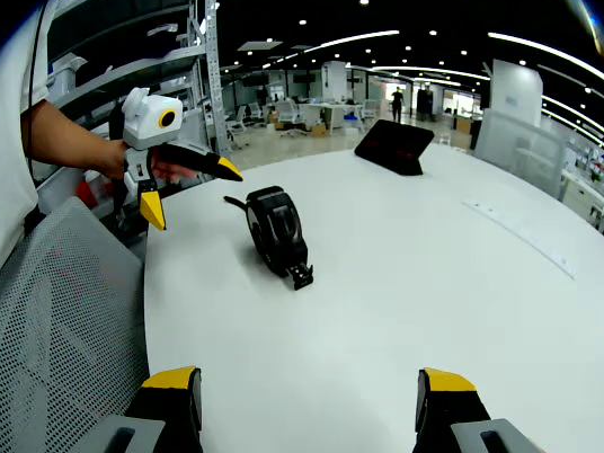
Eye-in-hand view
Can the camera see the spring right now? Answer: No
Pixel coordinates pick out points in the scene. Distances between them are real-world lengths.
The point at (264, 309) from the point at (387, 191), distance? Answer: 341 mm
distance from camera to the tape measure? Answer: 241 mm
